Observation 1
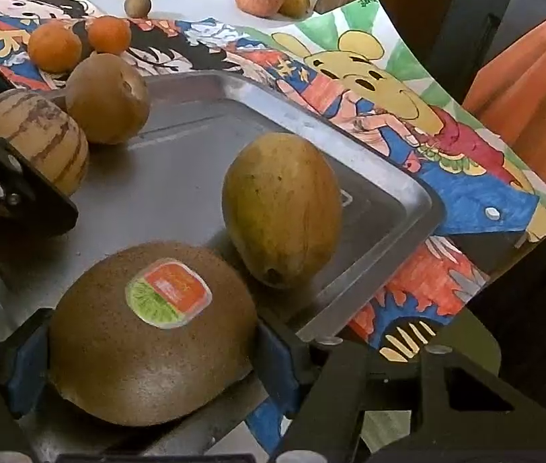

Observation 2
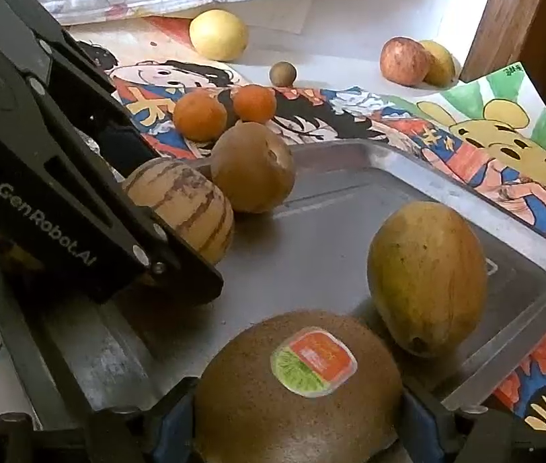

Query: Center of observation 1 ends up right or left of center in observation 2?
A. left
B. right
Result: B. right
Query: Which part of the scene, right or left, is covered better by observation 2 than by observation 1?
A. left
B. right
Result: A. left
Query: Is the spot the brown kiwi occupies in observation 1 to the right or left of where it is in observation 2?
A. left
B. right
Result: A. left
